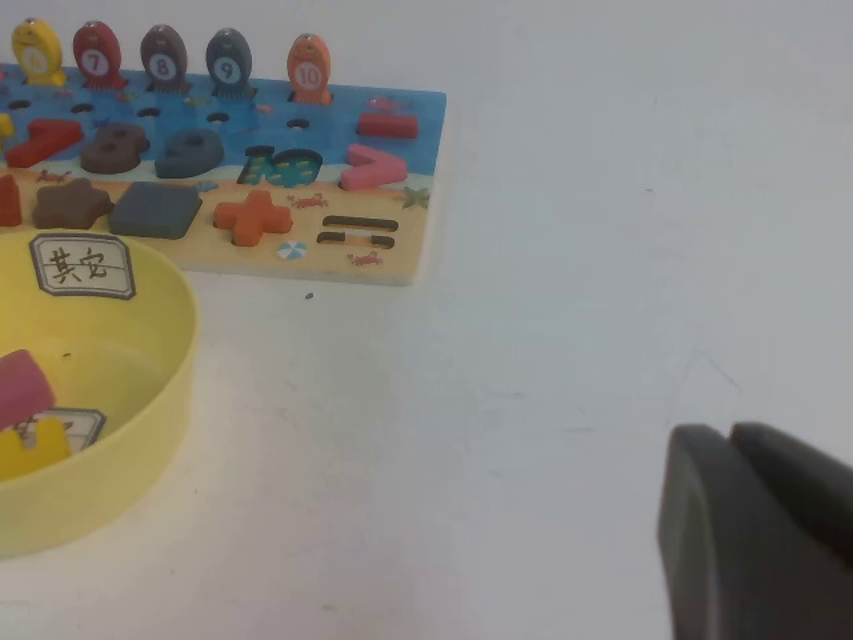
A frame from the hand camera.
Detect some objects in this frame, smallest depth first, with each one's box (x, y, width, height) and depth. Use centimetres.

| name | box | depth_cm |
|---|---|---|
| yellow round bowl | [0, 232, 199, 324] | 30.8 |
| orange cross block | [215, 191, 78, 56] | 36.5 |
| wooden puzzle board | [0, 65, 446, 219] | 37.0 |
| dark gray square block | [109, 181, 92, 58] | 37.1 |
| brown star block | [33, 179, 80, 50] | 37.3 |
| pink block | [341, 144, 67, 47] | 40.6 |
| red rectangular block | [357, 113, 62, 26] | 43.6 |

